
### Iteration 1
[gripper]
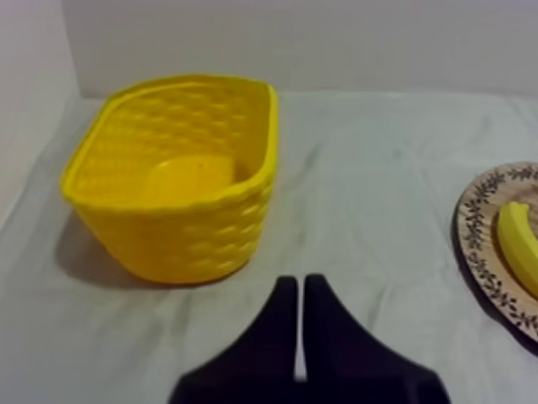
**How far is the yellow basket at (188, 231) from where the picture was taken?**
roughly 0.326 m


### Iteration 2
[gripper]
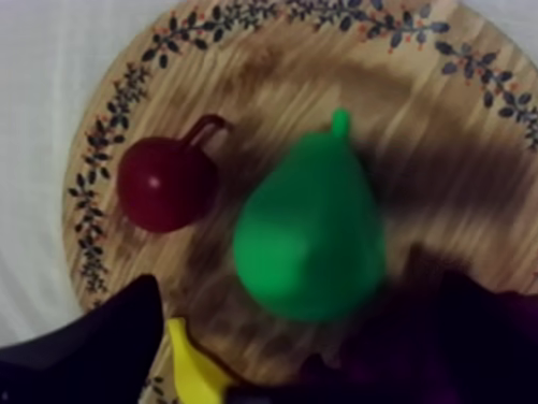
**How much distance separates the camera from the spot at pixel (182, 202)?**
roughly 0.200 m

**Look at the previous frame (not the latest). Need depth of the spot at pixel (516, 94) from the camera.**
roughly 0.679 m

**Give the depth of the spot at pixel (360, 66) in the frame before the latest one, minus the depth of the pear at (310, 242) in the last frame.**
0.505 m


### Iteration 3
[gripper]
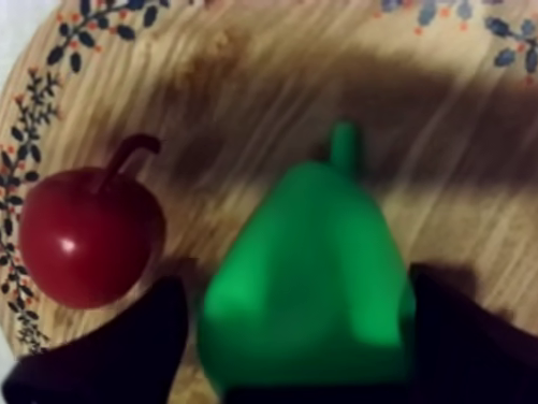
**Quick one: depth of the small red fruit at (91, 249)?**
roughly 0.119 m

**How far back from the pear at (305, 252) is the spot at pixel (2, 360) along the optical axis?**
roughly 0.115 m

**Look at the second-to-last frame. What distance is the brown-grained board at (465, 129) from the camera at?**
roughly 0.187 m

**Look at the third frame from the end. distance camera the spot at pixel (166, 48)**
roughly 0.650 m


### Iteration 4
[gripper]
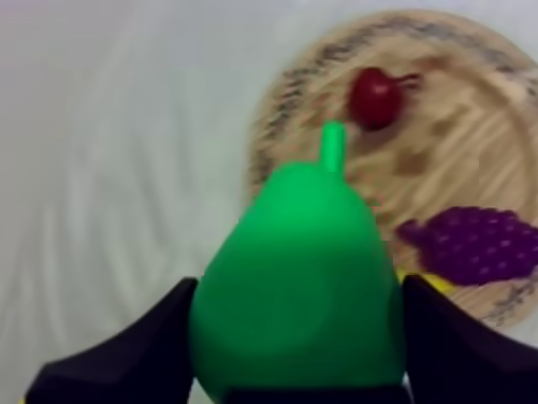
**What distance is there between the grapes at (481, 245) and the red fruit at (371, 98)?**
roughly 0.154 m

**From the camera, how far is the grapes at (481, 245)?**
roughly 0.303 m

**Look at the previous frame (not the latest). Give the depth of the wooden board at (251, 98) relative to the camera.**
roughly 0.139 m

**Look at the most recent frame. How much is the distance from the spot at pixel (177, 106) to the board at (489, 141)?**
roughly 0.328 m


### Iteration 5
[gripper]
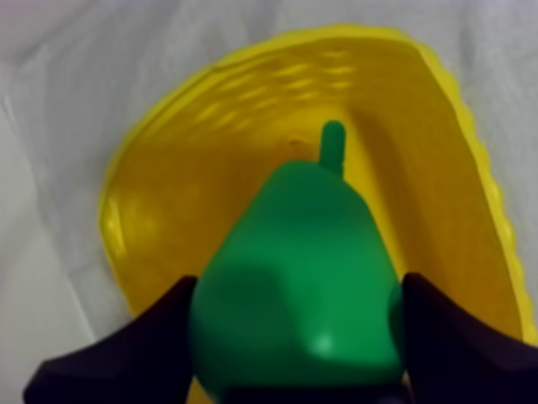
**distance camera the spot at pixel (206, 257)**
roughly 0.288 m

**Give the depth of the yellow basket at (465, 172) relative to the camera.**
roughly 0.168 m

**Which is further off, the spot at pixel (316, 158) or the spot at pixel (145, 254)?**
the spot at pixel (316, 158)


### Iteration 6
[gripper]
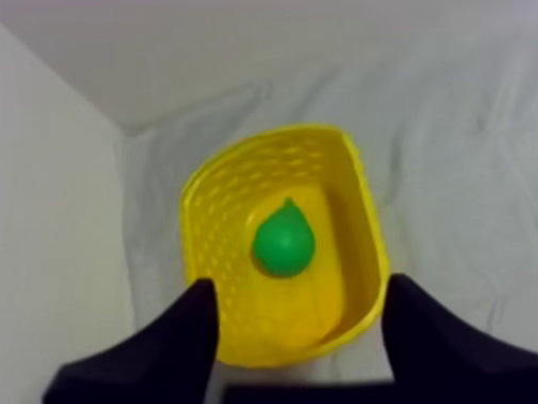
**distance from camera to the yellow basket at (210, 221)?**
roughly 0.484 m

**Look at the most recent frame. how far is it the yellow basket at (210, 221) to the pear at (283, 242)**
roughly 0.111 m

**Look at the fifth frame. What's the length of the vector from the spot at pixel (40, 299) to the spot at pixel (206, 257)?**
roughly 0.191 m

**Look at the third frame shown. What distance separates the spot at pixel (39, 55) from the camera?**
roughly 0.142 m

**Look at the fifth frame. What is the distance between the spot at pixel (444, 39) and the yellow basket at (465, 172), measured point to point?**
roughly 0.148 m

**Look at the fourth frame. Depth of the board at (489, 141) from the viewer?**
roughly 0.345 m

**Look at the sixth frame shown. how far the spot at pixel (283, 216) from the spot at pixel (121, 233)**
roughly 0.304 m

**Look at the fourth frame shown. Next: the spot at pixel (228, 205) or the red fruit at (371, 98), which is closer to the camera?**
the red fruit at (371, 98)

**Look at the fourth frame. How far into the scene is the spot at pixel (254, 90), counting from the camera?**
roughly 0.424 m

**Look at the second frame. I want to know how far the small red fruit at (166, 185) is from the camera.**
roughly 0.193 m

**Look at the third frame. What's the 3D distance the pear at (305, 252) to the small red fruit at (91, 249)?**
roughly 0.066 m

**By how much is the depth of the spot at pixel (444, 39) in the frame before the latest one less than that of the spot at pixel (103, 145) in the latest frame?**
0.363 m

